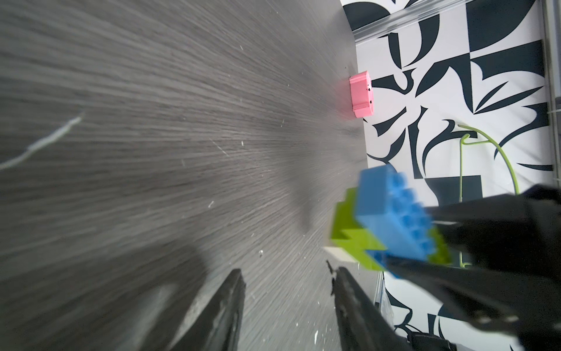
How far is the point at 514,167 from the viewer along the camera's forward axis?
525 millimetres

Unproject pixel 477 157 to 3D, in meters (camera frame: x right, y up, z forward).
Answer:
(0.548, 0.031, 0.559)

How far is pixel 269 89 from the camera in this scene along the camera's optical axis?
160mm

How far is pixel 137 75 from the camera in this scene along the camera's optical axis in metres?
0.076

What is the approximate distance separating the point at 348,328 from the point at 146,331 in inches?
3.03

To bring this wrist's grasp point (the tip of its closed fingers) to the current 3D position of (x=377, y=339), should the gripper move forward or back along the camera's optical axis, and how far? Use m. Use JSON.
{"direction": "back", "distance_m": 0.038}

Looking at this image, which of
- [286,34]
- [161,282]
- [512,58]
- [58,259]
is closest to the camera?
[58,259]

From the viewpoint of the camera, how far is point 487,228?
14.1 cm

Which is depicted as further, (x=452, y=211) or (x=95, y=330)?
(x=452, y=211)

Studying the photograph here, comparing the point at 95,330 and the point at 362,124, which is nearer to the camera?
the point at 95,330

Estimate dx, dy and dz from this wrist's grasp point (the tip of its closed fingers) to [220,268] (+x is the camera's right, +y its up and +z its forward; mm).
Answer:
(-35, 1, 9)

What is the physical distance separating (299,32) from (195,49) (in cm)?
16.8

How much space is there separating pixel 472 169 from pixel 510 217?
0.591 metres

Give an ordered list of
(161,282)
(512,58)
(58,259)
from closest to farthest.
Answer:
(58,259) → (161,282) → (512,58)

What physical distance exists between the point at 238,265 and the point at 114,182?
7.5 cm

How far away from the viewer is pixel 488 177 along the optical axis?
55.0 centimetres

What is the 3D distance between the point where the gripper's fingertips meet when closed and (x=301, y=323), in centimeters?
11.2

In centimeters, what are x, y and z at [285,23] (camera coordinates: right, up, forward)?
(0.0, 13.6, 19.6)

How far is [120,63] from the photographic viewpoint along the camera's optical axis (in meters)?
0.072

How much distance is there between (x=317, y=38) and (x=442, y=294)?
0.304 m

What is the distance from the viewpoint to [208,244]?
0.321 ft

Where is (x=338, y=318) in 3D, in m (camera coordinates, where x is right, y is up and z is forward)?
(0.024, -0.063, 0.088)

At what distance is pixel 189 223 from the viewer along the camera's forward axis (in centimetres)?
9.0

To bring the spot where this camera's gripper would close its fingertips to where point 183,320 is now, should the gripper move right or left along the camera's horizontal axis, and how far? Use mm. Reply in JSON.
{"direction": "left", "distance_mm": 44}

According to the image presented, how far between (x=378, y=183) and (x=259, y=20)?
0.145 metres

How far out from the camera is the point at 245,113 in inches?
5.16

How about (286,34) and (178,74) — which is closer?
(178,74)
